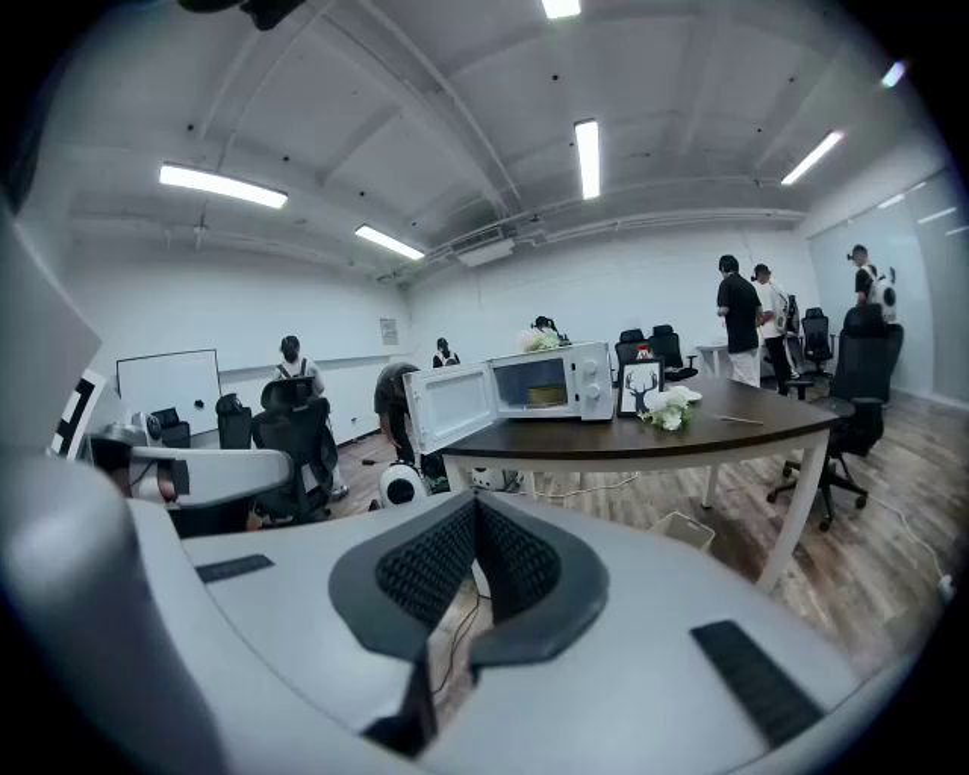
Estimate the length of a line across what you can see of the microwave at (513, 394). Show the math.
True span ≈ 62.0 cm
Edges: (411, 414), (611, 377)
Apparent span = √((611 - 411)² + (414 - 377)²) = 203 px
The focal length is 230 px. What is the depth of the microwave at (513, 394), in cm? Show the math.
Depth = focal length × true span / apparent span = 230 × 62.0 / 203 = 70.2 cm
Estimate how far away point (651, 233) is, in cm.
295.5
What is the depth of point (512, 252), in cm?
404.3
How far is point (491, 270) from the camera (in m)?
4.294
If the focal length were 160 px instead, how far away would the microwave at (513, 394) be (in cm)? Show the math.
Depth = focal length × true span / apparent span = 160 × 62.0 / 203 = 48.9 cm
